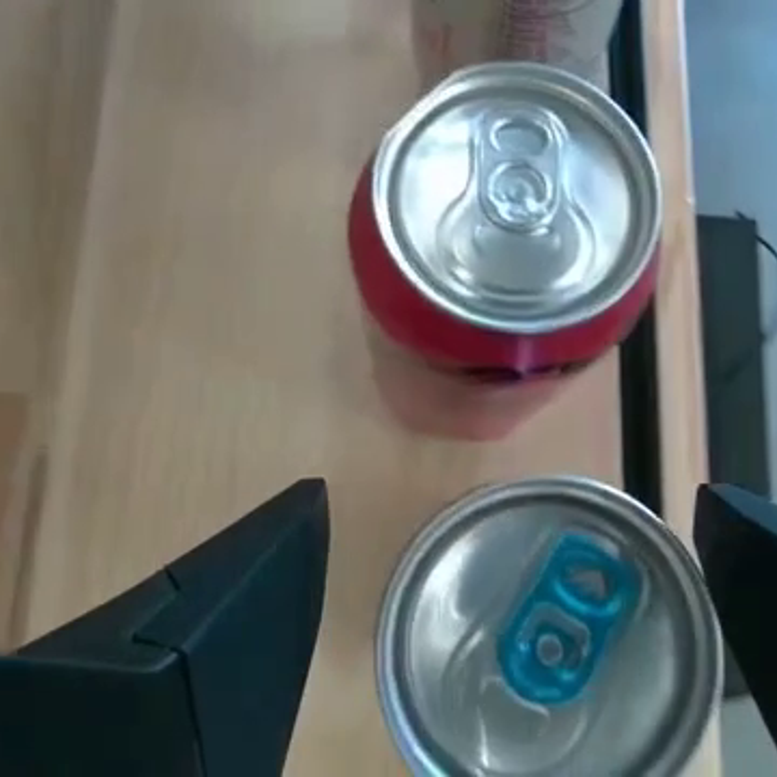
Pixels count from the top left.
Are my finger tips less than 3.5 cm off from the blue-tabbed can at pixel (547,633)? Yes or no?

Yes

